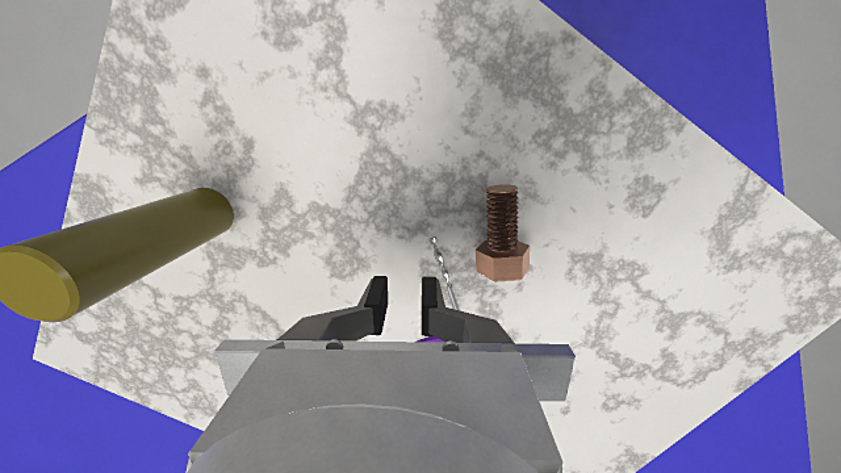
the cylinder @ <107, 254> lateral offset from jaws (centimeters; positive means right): -10
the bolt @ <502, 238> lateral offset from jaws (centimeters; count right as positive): +5
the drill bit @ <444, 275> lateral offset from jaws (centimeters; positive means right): +2
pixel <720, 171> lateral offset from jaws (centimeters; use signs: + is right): +16
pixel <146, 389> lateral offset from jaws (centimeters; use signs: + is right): -19
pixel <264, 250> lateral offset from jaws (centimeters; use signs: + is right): -9
